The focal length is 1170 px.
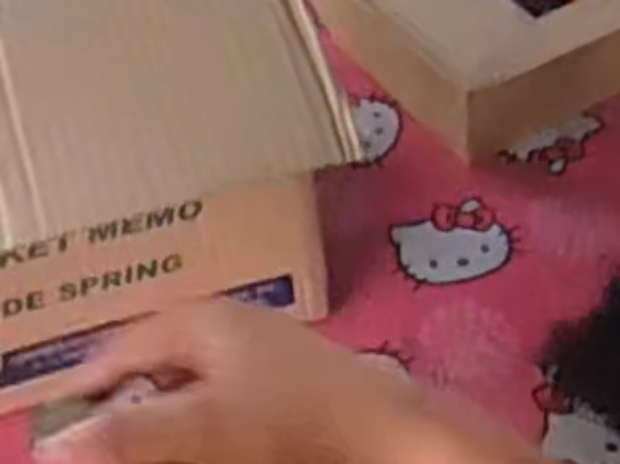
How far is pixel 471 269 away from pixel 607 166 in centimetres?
13.9

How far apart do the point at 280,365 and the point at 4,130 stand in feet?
0.591

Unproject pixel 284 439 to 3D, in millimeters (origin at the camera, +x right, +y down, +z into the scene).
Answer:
(-9, 71, 399)

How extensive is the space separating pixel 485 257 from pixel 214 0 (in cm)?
33.0

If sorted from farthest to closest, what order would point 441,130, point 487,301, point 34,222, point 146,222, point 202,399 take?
point 441,130, point 487,301, point 146,222, point 34,222, point 202,399

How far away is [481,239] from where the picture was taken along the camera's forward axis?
32.09 inches

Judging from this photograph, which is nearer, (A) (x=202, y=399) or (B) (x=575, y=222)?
(A) (x=202, y=399)

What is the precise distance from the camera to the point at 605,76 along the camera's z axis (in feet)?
2.898

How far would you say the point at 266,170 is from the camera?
502mm

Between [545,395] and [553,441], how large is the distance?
1.43 inches

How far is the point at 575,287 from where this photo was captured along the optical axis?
758mm

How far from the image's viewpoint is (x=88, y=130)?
51.2 centimetres

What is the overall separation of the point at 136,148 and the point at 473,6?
462 millimetres

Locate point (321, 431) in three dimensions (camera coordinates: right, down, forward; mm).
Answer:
(4, 67, 396)

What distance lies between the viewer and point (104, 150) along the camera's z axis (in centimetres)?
50.8

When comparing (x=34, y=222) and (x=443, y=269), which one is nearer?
(x=34, y=222)

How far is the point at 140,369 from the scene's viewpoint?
1.478 ft

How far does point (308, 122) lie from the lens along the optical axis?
1.666 feet

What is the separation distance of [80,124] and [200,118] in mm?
52

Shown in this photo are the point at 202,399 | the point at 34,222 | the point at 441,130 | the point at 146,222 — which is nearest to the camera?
the point at 202,399

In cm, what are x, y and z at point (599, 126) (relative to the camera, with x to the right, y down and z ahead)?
(22.1, -8.1, 89.0)

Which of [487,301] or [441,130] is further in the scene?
[441,130]

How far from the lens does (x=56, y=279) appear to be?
0.693m
